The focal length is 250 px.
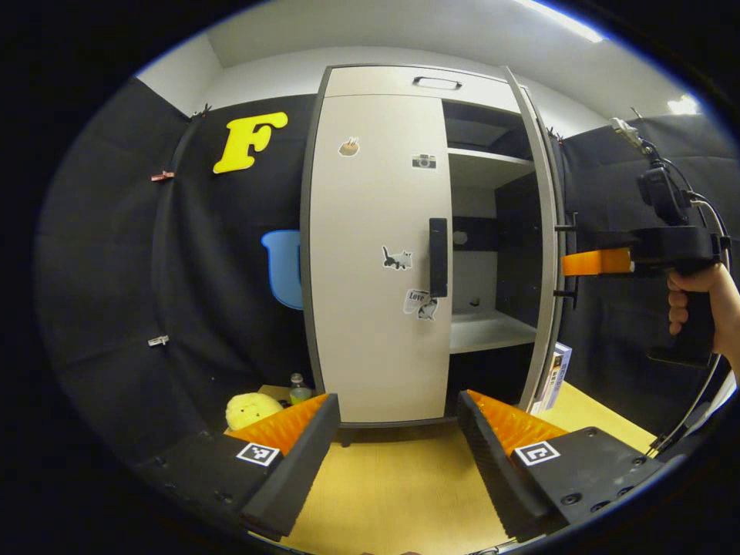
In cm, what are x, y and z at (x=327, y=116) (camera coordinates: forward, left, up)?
(39.6, 9.6, 36.7)

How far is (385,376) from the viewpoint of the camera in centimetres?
45.2

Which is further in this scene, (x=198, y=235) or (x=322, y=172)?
(x=198, y=235)

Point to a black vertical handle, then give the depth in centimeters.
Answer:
(438,257), 38.7 centimeters

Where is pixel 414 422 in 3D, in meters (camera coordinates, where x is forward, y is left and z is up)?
(0.471, -0.092, -0.381)

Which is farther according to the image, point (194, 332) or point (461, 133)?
point (194, 332)

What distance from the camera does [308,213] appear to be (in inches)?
16.34

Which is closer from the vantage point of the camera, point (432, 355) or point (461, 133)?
point (432, 355)

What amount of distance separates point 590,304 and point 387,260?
0.88 metres

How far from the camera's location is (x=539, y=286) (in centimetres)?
49.8

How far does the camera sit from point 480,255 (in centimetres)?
72.0

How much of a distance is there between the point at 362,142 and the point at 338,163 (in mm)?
68

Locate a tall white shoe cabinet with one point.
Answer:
(376, 84)

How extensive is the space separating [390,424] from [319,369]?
228mm

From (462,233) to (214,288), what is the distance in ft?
2.93

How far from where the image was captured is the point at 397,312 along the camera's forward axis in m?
0.44

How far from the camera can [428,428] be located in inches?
22.93

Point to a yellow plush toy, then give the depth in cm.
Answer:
(250, 408), 58.4 cm

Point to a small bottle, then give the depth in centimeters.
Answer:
(299, 388), 58.8 centimeters

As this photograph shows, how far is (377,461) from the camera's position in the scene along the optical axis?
0.46 metres

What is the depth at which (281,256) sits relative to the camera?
81.8cm
